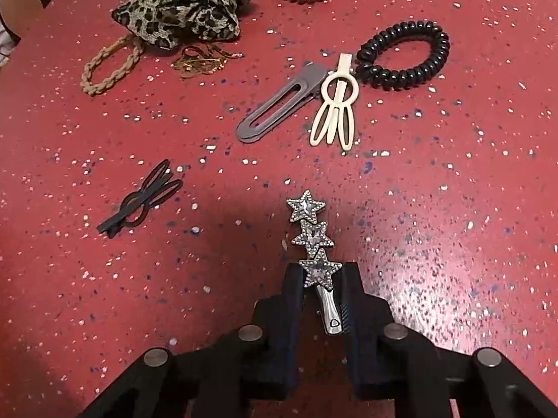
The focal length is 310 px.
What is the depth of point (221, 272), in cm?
13.8
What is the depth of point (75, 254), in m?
0.144
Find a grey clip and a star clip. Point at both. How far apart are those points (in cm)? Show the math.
Grey clip: at (309, 80), depth ≈ 15.6 cm
Star clip: at (312, 239), depth ≈ 13.6 cm
Offset in the image plane ≈ 8.0 cm
Depth offset = 15.6 − 13.6 = 2.0 cm
Straight-line distance = √(offset in the image plane² + depth offset²) = √(8.0² + 2.0²) = 8.2 cm
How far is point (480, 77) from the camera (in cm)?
16.2
